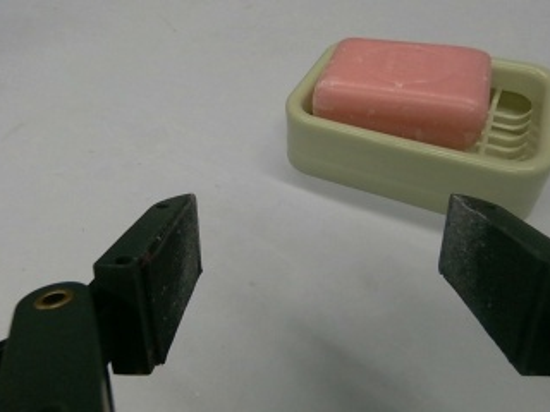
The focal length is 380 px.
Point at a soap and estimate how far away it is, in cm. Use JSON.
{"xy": [403, 81], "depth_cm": 16.6}
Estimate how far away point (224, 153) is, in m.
0.215
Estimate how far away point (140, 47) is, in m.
0.309
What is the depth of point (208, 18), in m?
0.331
